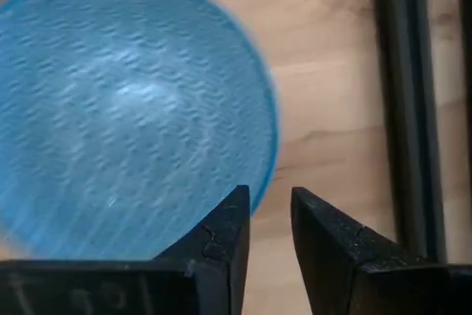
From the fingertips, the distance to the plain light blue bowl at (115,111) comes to 0.104 metres.
